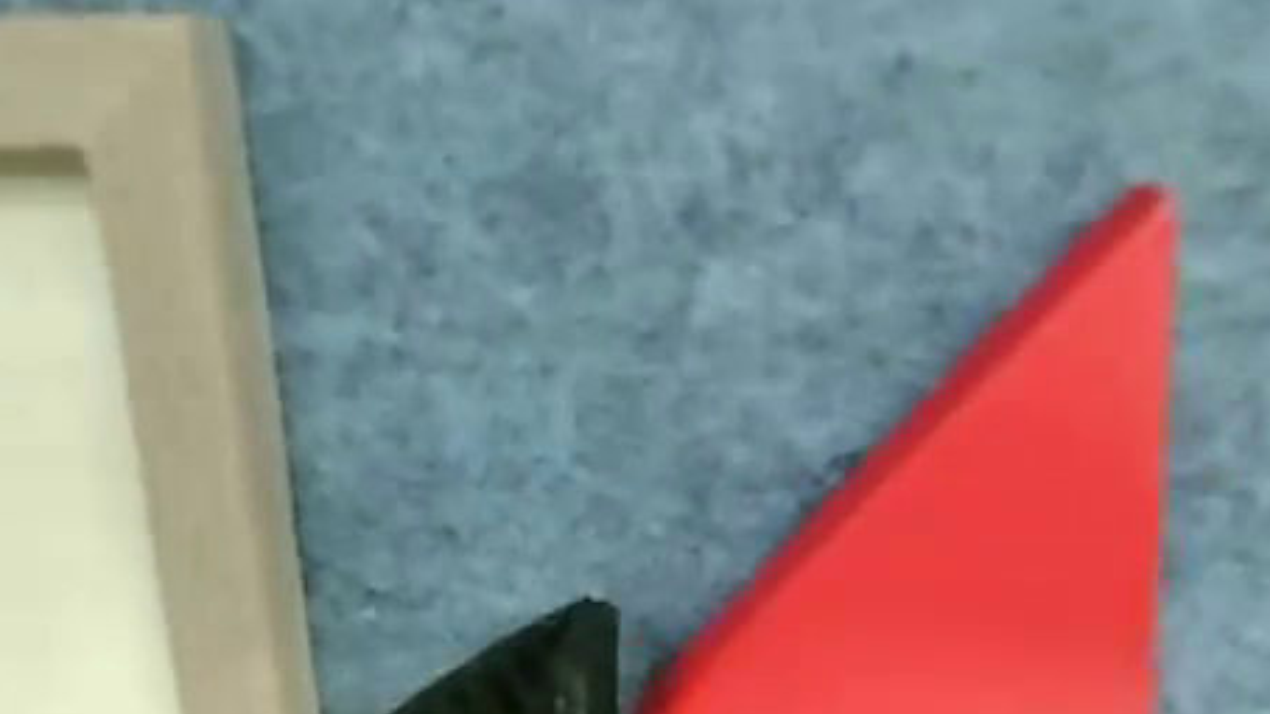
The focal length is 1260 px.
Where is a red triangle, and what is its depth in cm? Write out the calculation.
Location: (974, 653)
Edge pixels: (716, 614), (1155, 631)
Apparent size = √((1155 - 716)² + (631 - 614)²) = 439 px
Physical size ≈ 4.0 cm
Distance from the camera = focal length × physical size / apparent size = 1260 × 4.0 / 439 = 11.5 cm
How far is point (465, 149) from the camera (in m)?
0.110
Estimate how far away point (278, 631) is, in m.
0.119
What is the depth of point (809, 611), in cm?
11.4
